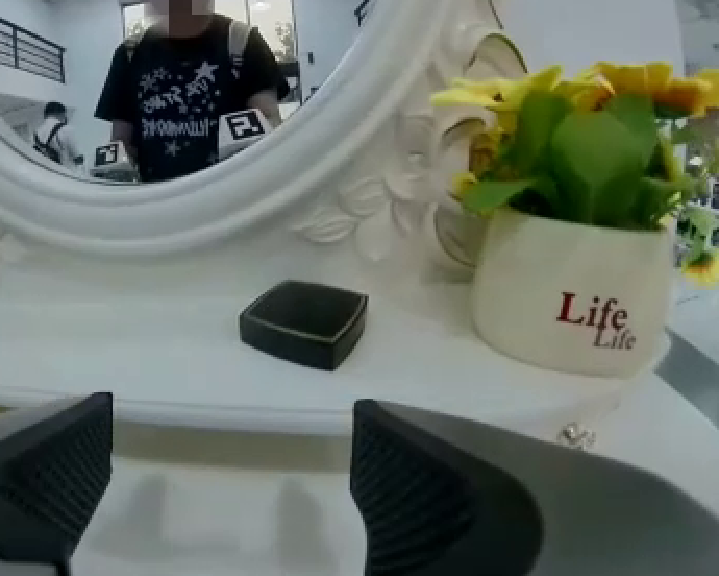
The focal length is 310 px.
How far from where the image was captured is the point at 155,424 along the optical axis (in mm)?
130

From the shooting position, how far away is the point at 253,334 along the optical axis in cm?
17.9

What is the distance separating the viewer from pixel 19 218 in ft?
0.464

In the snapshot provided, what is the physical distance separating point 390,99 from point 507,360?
17.3cm

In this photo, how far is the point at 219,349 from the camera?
177 millimetres

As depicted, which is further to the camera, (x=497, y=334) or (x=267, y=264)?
(x=267, y=264)

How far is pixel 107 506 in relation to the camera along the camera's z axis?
14.2 centimetres

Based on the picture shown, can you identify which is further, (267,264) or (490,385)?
(267,264)

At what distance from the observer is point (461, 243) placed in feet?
0.823

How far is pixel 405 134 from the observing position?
21.4cm

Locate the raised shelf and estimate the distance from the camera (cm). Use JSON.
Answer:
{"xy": [96, 351], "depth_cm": 15.1}

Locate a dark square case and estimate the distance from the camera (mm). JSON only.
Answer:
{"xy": [303, 322], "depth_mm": 179}

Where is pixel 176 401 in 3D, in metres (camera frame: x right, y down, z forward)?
(-0.086, 0.060, 0.135)

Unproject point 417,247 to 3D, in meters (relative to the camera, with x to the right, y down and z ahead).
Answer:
(0.045, -0.030, 0.252)

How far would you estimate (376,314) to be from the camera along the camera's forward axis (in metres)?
0.232

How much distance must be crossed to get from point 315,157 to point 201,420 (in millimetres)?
168

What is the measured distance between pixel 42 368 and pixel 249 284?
158 millimetres

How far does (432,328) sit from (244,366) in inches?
4.81
